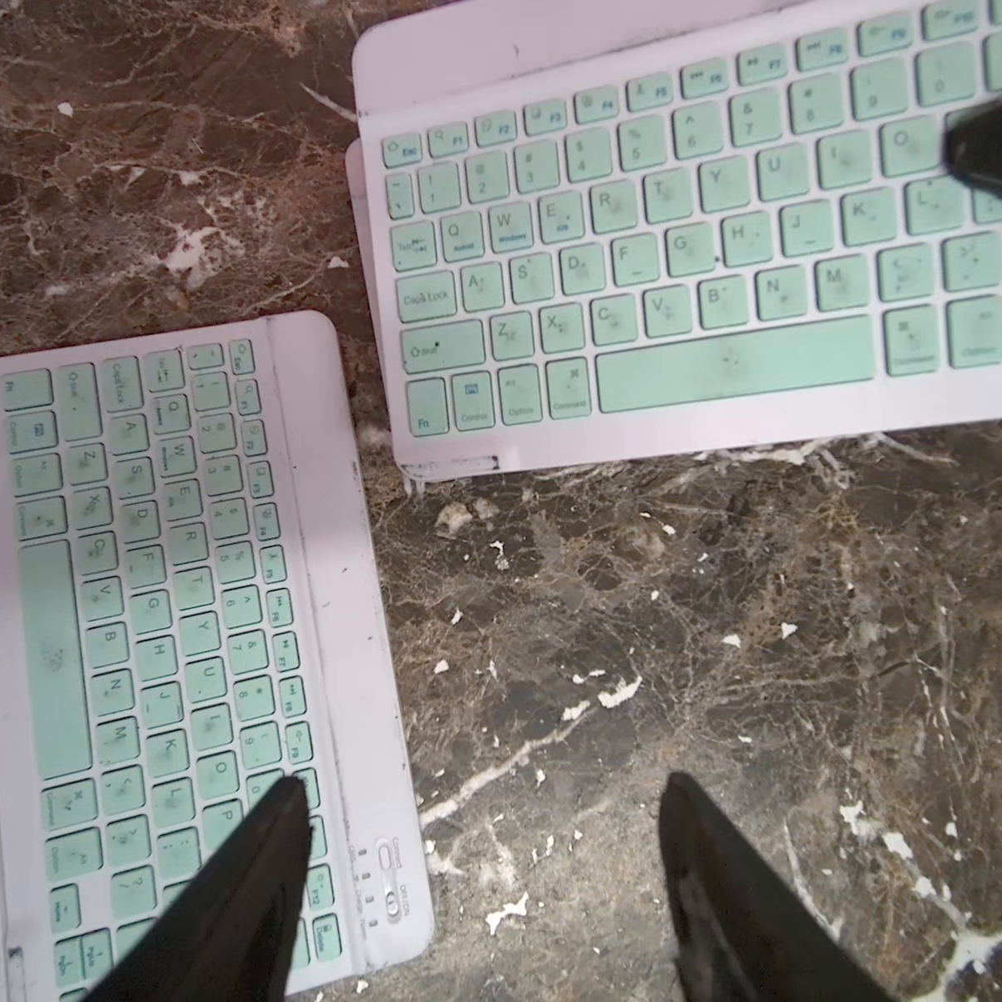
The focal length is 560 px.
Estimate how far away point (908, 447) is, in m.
0.282
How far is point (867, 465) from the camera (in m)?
0.277
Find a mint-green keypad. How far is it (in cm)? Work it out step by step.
Location: (907, 325)
Endpoints: (908, 307), (916, 373)
Apparent size = sqrt((916 - 908)**2 + (373 - 307)**2) = 66 px
Real size ~ 1.9 cm
Depth = focal length * real size / apparent size = 560 * 1.9 / 66 = 16.1 cm
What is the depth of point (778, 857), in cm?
24.4
